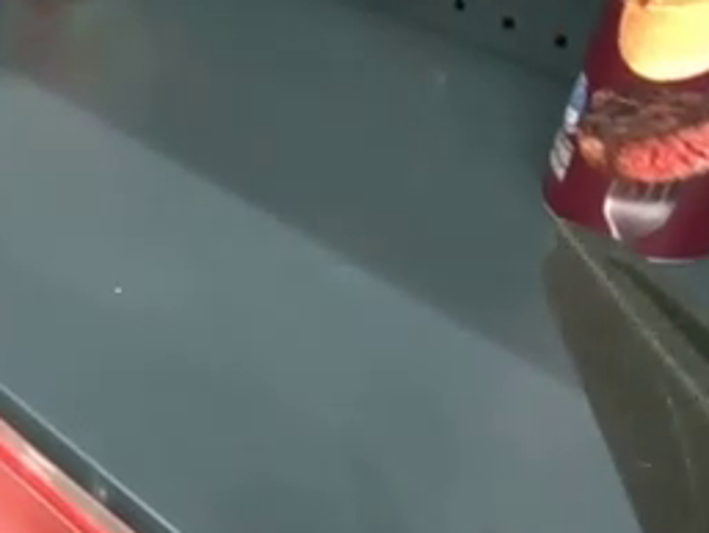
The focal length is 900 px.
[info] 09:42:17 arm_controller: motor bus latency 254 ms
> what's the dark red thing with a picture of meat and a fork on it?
a food can
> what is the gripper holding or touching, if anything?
can't tell from this view
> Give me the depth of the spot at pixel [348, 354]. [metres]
0.281
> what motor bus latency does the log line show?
254 ms
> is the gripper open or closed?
i can't tell, since the gripper's jaws aren't clearly visible in the photo.
